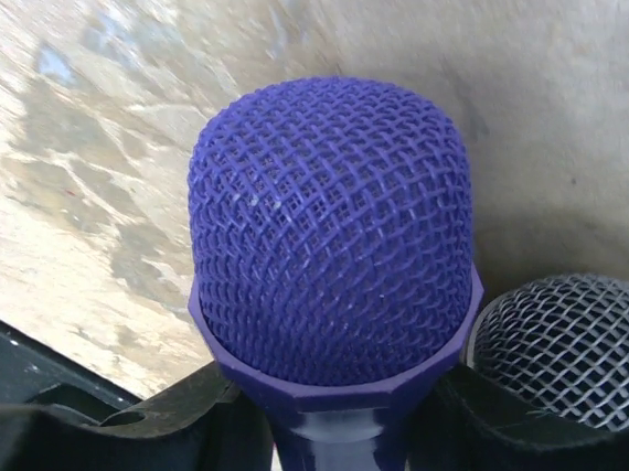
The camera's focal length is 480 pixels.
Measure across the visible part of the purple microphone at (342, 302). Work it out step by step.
Physical size: about 5.6 cm
Endpoints: (190, 304), (478, 302)
Size in pixels = sqrt((478 - 190)^2 + (304 - 302)^2) = 288 px
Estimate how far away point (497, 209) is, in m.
0.109
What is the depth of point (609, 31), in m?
0.078
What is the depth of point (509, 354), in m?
0.104
